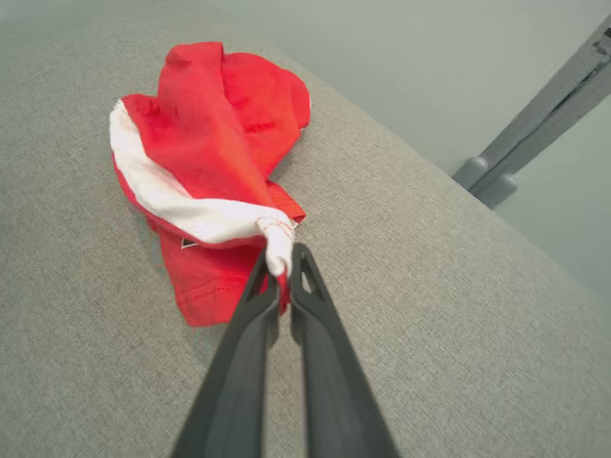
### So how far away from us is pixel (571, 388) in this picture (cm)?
26.2cm

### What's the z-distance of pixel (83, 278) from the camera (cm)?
21.0cm

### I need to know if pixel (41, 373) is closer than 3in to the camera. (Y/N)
N

